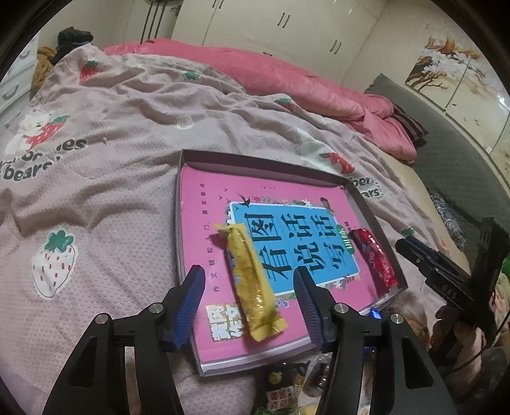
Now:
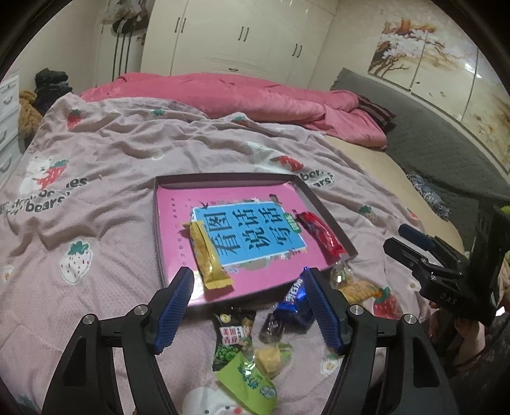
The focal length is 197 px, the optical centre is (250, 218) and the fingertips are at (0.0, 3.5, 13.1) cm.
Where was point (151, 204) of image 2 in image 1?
[171, 188]
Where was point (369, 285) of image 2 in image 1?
[415, 324]
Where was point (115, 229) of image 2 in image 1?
[114, 219]
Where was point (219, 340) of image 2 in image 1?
[260, 402]
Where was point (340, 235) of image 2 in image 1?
[393, 262]
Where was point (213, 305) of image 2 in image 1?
[262, 362]
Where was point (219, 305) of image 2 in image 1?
[270, 363]
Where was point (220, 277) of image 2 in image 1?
[271, 319]
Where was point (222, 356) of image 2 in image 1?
out of view
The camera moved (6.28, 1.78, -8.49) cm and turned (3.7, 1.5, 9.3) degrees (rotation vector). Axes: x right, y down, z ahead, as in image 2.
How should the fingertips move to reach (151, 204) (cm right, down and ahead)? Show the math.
Match in image 1: (171, 188)
Lens distortion: too large to triangulate
Depth by eye ≈ 29.3 cm
Right of the camera ≈ -16.2 cm
Down from the camera ≈ -2.3 cm
From the fingertips = (right, down, depth) − fingertips = (-16.2, -2.3, 29.3) − (0.0, 3.5, 13.1) = (-16.2, -5.8, 16.2) cm
Between the fingers? no
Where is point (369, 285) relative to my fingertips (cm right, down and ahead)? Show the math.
Match in image 1: (415, 324)
Lens distortion: too large to triangulate
Depth by eye ≈ 22.7 cm
Right of the camera ≈ 16.5 cm
Down from the camera ≈ 9.3 cm
From the fingertips = (right, down, depth) − fingertips = (16.5, 9.3, 22.7) − (0.0, 3.5, 13.1) = (16.5, 5.8, 9.6) cm
Between the fingers? no
